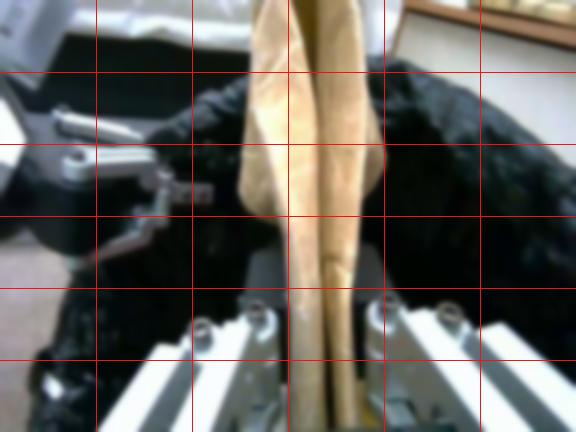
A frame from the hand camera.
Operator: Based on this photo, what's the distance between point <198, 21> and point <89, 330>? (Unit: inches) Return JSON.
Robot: {"value_in": 16.7}
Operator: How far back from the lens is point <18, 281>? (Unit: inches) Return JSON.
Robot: {"value_in": 19.1}
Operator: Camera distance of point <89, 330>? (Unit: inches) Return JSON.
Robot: {"value_in": 6.3}
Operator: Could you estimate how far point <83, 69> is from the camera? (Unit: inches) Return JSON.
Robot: {"value_in": 18.8}
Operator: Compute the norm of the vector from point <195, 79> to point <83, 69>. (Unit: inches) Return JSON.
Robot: {"value_in": 7.0}
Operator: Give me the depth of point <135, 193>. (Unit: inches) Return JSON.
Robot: {"value_in": 6.2}
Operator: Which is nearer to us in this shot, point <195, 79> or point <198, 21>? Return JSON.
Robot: {"value": "point <198, 21>"}
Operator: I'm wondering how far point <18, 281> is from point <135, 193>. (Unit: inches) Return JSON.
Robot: {"value_in": 19.6}
